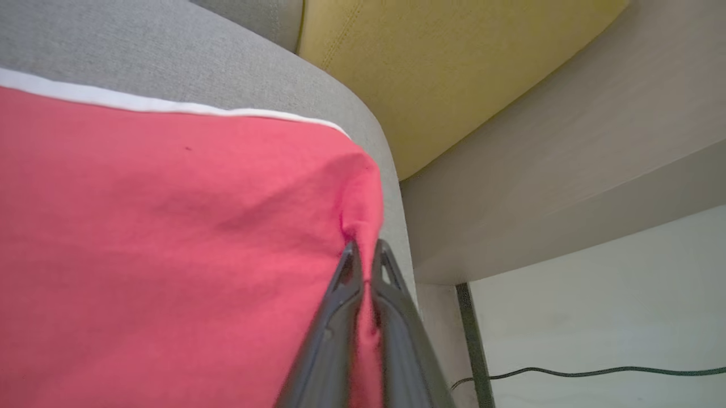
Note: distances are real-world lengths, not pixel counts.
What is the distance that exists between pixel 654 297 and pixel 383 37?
0.60m

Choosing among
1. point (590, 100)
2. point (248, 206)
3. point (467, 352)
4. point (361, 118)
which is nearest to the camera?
point (248, 206)

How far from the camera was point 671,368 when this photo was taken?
409 mm

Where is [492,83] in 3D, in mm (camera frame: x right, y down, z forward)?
(179, -200, 384)

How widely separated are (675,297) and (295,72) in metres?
0.65

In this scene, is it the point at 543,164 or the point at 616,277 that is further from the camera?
the point at 616,277

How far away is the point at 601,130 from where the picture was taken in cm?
35.7

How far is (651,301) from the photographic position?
453 millimetres

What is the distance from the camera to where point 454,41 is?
0.33 meters

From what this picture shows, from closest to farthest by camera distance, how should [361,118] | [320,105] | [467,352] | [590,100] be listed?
1. [320,105]
2. [361,118]
3. [590,100]
4. [467,352]

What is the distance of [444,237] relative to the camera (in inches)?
21.77

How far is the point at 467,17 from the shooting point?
30.5cm

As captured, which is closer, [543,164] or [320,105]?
[320,105]

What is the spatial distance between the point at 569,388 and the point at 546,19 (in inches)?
24.52

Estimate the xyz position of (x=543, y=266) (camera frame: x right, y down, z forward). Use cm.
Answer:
(40.5, 8.9, 62.3)

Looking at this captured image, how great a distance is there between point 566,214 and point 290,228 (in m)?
0.42

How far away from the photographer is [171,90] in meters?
0.17

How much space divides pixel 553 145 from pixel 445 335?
1.685ft

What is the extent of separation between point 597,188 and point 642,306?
0.28 metres

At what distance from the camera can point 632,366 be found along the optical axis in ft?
1.47

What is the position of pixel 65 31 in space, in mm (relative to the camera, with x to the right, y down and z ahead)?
(-174, -114, 150)

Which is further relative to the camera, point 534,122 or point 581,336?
point 581,336

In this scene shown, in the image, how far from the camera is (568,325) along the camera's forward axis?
556 mm
